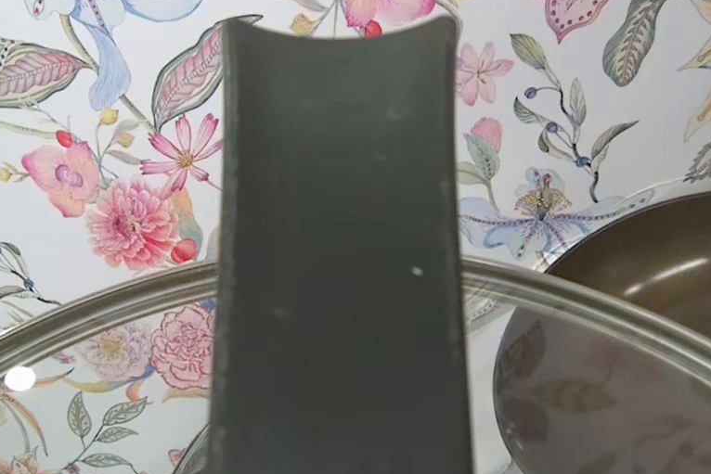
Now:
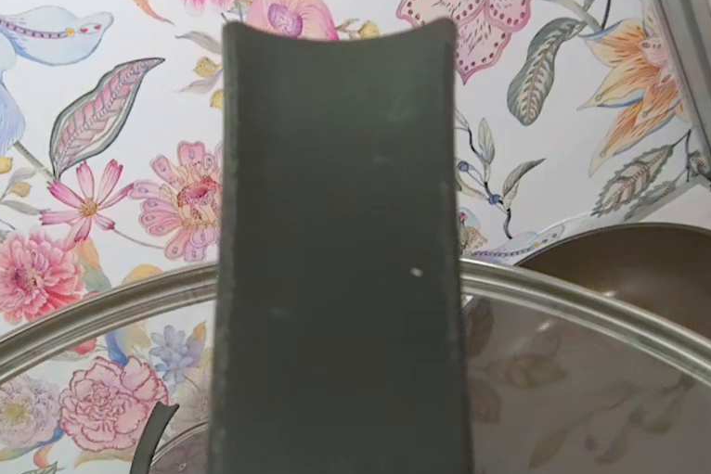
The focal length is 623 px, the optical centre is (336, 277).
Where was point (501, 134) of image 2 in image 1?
[594, 94]
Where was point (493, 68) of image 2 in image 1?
[590, 26]
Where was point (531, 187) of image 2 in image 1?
[621, 151]
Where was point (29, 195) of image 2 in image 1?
[131, 145]
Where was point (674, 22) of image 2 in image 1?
out of view
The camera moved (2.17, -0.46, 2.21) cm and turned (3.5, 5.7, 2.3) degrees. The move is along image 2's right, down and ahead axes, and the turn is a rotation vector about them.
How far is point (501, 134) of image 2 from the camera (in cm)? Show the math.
In image 1: (594, 94)
Lens distortion: small, but non-square pixels can throw off triangulation
Depth by eye: about 66.6 cm
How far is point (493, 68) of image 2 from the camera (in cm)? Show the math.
In image 1: (590, 26)
Lens distortion: small, but non-square pixels can throw off triangulation
Depth by eye: about 62.7 cm
